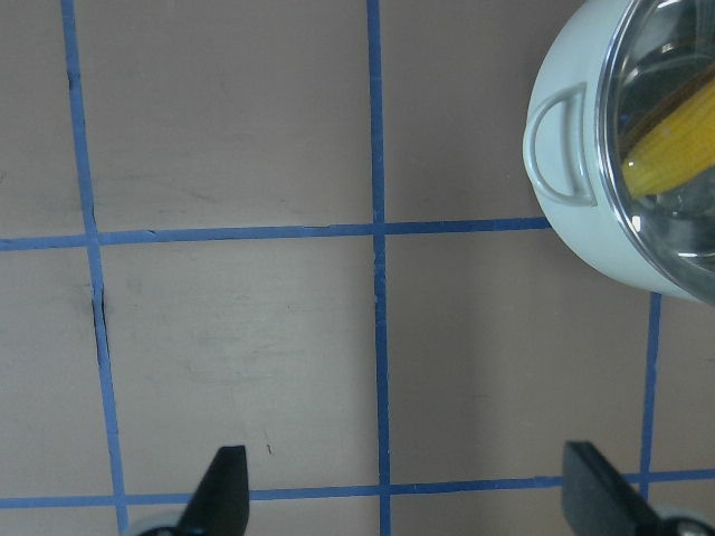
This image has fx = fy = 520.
Give the depth of pixel (305, 389) relative to the camera. -> 17.8 in
Tell me how far into the scene pixel (64, 168) sits, measured from the camera. -> 16.5 in
What depth would a depth sensor at the camera report for pixel (534, 288)? -> 17.5 in
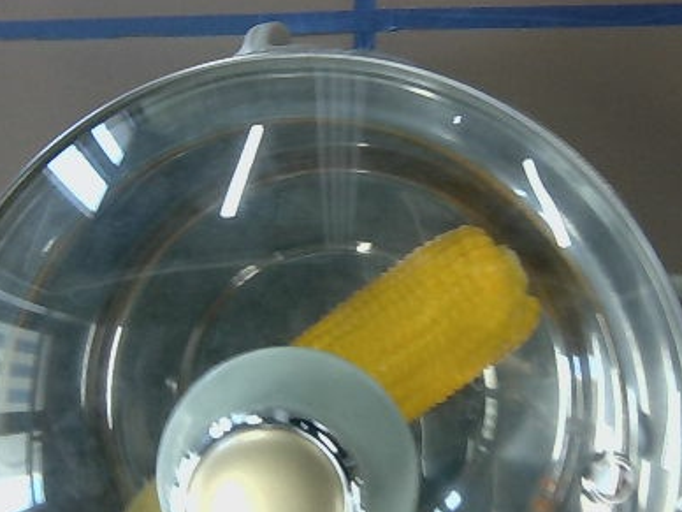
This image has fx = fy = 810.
Give the depth of pixel (486, 6) relative to the camera. -> 14.6 in
Tell me how far into the scene pixel (584, 113) sits, measured from the camera. -> 14.4 in
What depth would a depth sensor at the camera report for pixel (403, 502)? -> 8.3 in
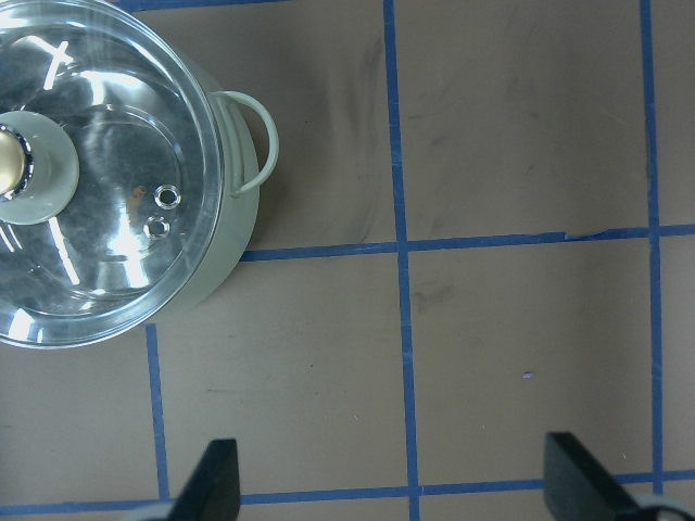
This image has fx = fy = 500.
Give the depth of pixel (476, 461) relative to the camera. -> 19.1 in
Tell me how far into the scene pixel (654, 499) sits, measured from the camera. -> 19.2 in
What depth would a depth sensor at the camera report for pixel (411, 99)? -> 18.2 in
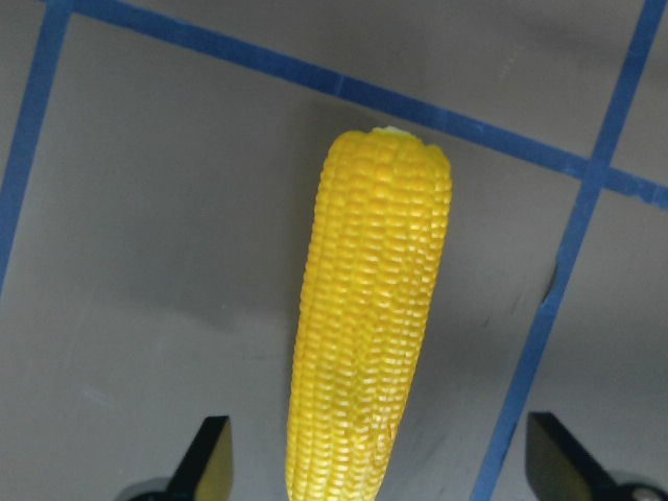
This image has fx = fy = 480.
Give the depth of pixel (276, 284) relative to the camera. -> 8.3 in
Tell me how far into the scene pixel (422, 249) sits, measured from the camera. -> 6.8 in
What depth would a depth sensor at the camera report for pixel (554, 162)? -> 8.4 in
